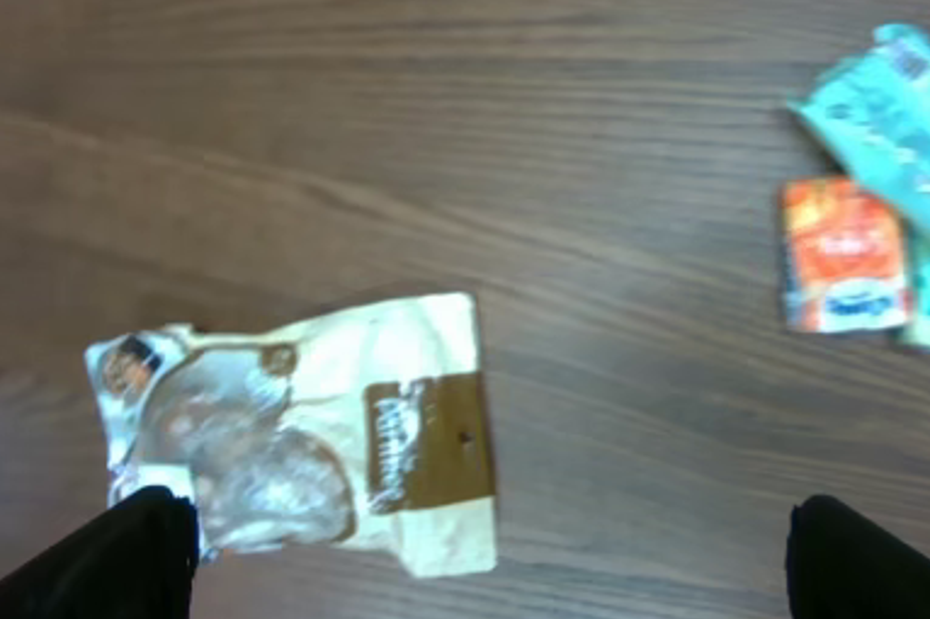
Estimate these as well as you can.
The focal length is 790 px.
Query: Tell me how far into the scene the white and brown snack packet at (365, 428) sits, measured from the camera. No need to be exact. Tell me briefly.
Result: Approximately 43 cm.
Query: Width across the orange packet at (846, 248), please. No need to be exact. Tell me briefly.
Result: Something like 5 cm.
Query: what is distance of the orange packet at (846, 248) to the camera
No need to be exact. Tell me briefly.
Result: About 38 cm from the camera.
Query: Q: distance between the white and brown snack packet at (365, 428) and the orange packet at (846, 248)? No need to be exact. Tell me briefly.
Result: Straight line: 26 cm.
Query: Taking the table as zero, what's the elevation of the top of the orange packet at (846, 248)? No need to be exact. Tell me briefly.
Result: Its top is 3 cm up.
